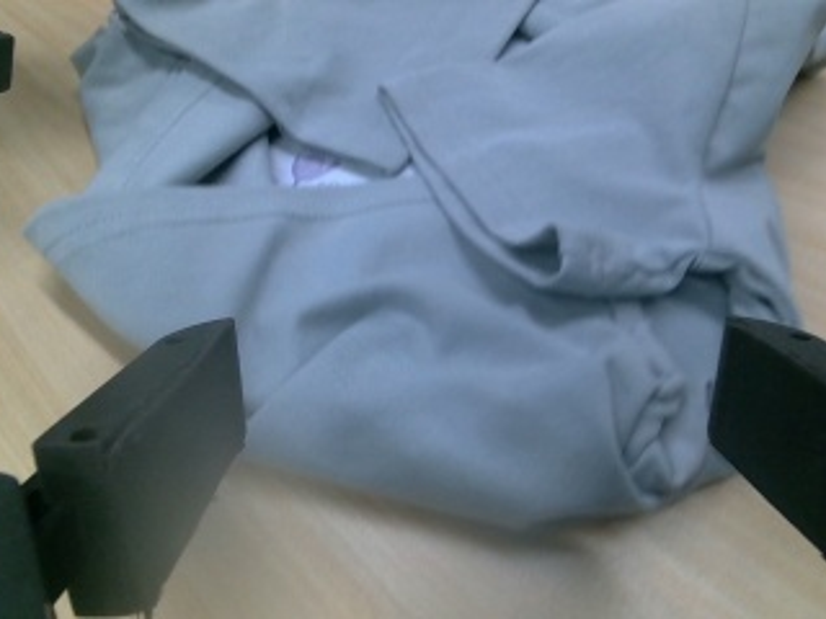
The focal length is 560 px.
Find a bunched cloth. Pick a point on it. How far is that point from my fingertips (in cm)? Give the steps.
Where the fingertips would meet: pixel (469, 341), depth ≈ 11.2 cm
Bunched cloth: pixel (486, 336), depth ≈ 14.8 cm
Forward = object depth - fingertip depth = 14.8 - 11.2 = 3.6 cm
Right of the fingertips ≈ 0.7 cm
Down from the fingertips ≈ 0.1 cm
Straight-line distance = √(forward² + right² + down²) = √(3.6² + 0.7² + 0.1²) = 3.7 cm
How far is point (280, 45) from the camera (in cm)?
24.0
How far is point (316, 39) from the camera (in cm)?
25.1
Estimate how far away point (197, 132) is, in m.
0.202
